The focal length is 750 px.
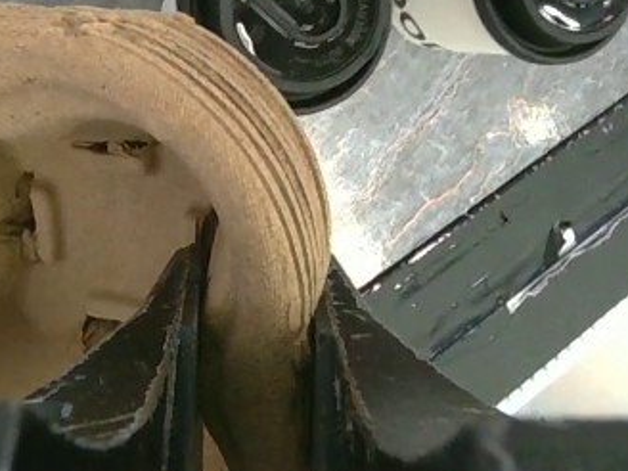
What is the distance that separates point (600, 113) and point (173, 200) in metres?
0.422

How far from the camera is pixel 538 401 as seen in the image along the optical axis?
19.82 inches

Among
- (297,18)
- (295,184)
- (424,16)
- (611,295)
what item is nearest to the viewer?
(295,184)

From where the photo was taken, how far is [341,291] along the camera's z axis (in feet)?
0.386

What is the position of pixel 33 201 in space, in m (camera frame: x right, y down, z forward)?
(-0.058, -0.007, 0.151)

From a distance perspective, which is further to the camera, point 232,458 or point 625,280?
point 625,280

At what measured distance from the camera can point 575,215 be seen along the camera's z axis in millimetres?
492

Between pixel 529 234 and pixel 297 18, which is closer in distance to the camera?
pixel 297 18

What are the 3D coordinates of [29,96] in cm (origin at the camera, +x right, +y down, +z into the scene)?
(-4.1, -2.0, 10.5)

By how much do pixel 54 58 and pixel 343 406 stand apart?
61 mm

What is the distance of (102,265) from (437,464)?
12.3cm

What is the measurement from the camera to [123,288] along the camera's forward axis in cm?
15.1

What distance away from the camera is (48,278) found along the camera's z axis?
15.8cm

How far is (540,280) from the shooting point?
48.8cm

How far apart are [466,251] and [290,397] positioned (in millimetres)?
368

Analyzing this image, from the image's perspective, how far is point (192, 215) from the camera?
133 mm

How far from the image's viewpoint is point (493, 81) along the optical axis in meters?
0.456

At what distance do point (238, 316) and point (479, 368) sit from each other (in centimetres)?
39.7

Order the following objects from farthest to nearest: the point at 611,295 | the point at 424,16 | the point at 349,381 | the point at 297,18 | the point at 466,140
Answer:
the point at 611,295 > the point at 466,140 > the point at 424,16 > the point at 297,18 > the point at 349,381

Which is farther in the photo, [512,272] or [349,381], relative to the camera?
[512,272]

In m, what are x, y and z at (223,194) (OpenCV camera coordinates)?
(-0.012, -0.006, 0.099)

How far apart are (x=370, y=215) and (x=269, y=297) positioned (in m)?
0.339

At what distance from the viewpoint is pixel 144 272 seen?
147 mm
